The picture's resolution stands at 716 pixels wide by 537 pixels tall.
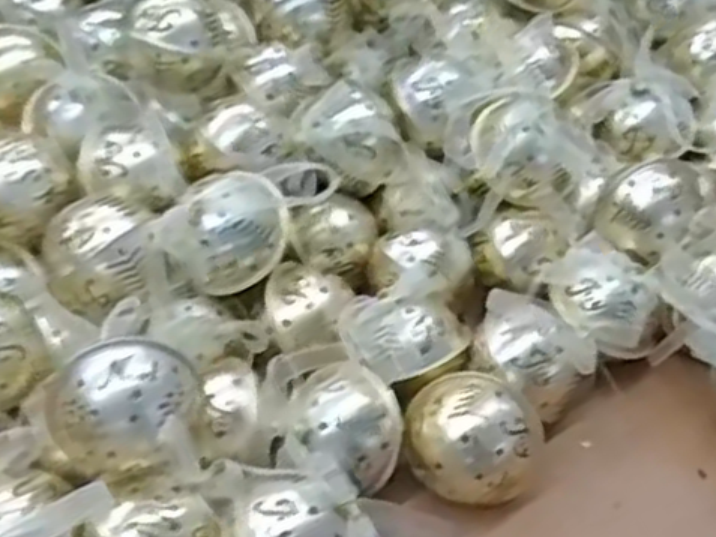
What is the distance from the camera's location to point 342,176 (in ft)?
1.740

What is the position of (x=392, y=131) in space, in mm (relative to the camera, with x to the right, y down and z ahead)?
(19, -71, 528)

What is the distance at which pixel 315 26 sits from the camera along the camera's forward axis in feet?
1.929

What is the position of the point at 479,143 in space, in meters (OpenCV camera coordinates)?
(0.065, -0.066, 0.528)

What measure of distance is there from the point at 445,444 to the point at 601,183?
7.59 inches

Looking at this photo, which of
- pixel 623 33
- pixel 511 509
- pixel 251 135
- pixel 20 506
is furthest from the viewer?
pixel 623 33

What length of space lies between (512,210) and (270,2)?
19.2cm

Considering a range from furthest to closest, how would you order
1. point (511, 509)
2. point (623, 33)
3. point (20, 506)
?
point (623, 33) > point (511, 509) > point (20, 506)

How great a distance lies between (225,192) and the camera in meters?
0.474

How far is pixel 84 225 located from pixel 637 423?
274 mm

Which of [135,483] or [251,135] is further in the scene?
[251,135]

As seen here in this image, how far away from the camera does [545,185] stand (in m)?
0.514

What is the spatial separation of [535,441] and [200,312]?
171 millimetres

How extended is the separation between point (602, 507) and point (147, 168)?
0.890 feet

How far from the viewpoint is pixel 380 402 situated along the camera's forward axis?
0.431 m

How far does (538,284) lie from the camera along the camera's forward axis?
48.8cm

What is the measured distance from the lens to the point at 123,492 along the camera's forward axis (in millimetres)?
401

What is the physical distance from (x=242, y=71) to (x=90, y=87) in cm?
8.0

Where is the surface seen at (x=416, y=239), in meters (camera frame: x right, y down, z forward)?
(0.031, -0.014, 0.507)

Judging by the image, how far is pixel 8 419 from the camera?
0.441 metres

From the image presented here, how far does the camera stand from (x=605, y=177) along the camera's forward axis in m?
0.540

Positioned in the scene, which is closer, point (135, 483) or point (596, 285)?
point (135, 483)
